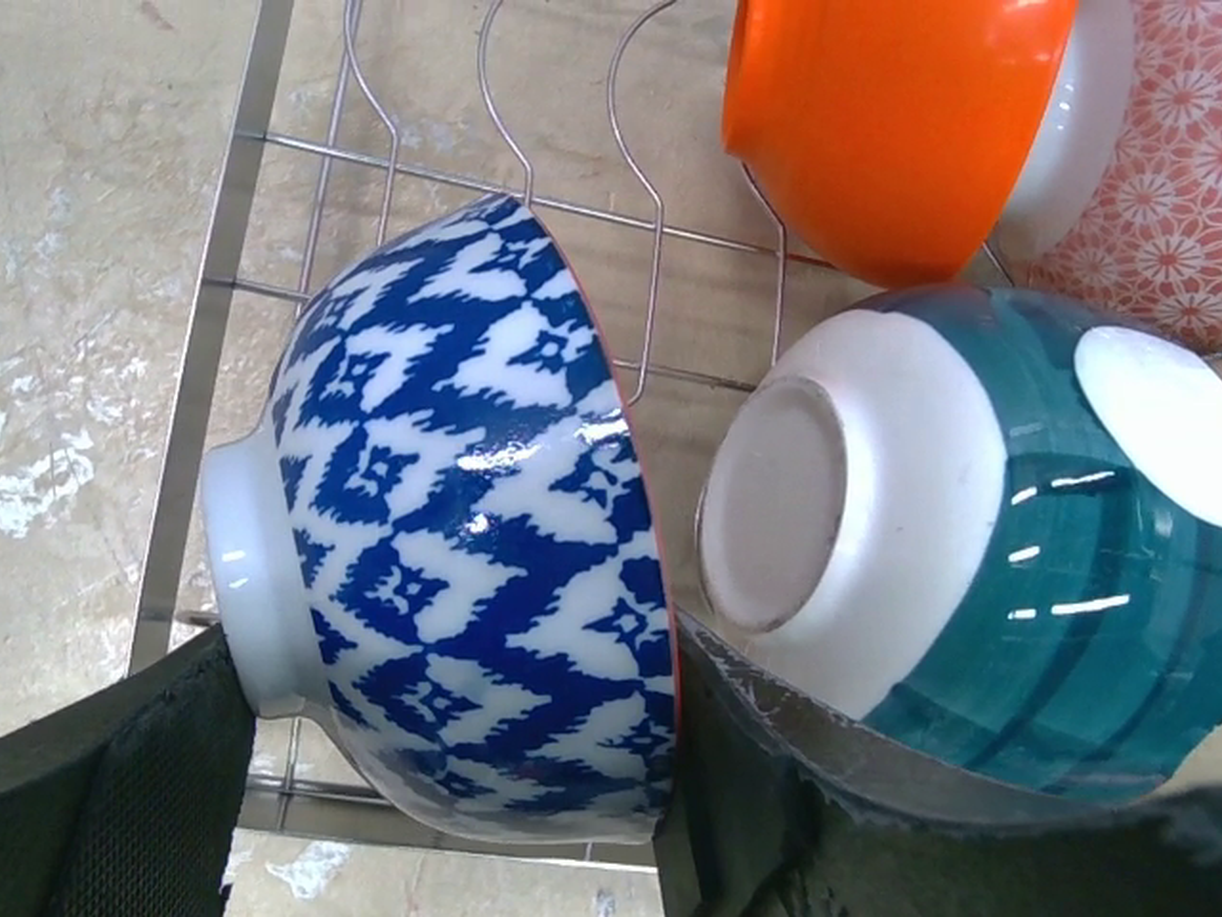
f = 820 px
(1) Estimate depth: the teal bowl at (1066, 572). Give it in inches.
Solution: The camera is 5.1 inches from the teal bowl at (1066, 572).
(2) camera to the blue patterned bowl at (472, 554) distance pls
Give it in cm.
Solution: Maybe 9.8 centimetres.
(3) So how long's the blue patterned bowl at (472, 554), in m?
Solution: It measures roughly 0.087 metres.
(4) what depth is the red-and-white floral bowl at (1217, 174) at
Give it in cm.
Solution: That's 17.5 centimetres.
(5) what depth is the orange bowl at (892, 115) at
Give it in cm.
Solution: I'd say 17.3 centimetres.
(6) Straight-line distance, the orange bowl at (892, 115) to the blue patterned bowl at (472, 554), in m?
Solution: My estimate is 0.143 metres.
